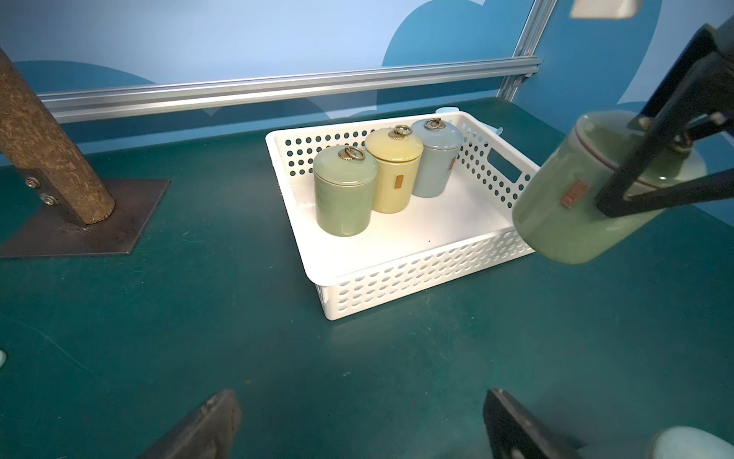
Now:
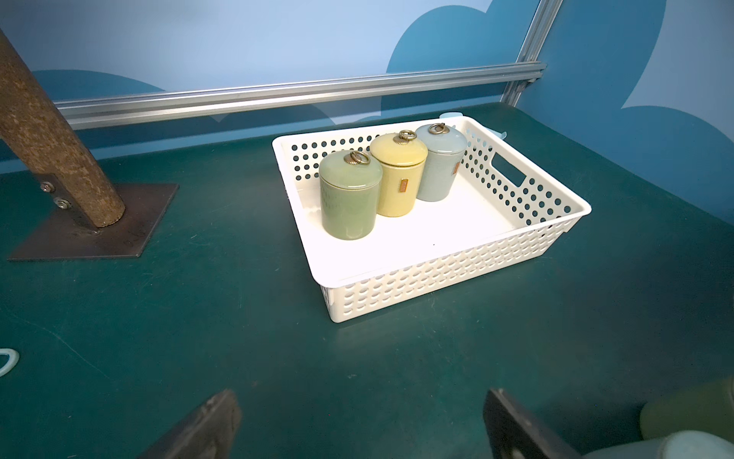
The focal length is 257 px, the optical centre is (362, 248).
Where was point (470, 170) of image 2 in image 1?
[466, 166]
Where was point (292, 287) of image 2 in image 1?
[286, 285]
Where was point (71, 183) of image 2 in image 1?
[57, 178]
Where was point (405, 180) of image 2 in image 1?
[400, 176]
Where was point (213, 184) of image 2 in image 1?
[205, 180]
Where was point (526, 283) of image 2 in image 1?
[521, 279]
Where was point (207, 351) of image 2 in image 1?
[199, 350]
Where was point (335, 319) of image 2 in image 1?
[330, 317]
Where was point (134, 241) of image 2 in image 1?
[124, 238]
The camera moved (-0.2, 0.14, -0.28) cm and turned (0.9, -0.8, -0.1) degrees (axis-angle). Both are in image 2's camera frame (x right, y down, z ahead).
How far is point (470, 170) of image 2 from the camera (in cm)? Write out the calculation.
In image 1: (466, 166)
Lens distortion: small
Corrected for the turn = (466, 166) rotated by (-0.9, 0.8, 0.1) degrees = (470, 170)
Disparity in x = 470 - 470 = 0 px, too small to triangulate
Depth ≈ 45.7 cm
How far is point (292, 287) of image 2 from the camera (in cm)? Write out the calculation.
In image 1: (286, 285)
Lens distortion: small
Corrected for the turn = (286, 285) rotated by (-0.9, 0.8, 0.1) degrees = (290, 289)
Disparity in x = 290 - 292 = -2 px, too small to triangulate
Depth ≈ 29.6 cm
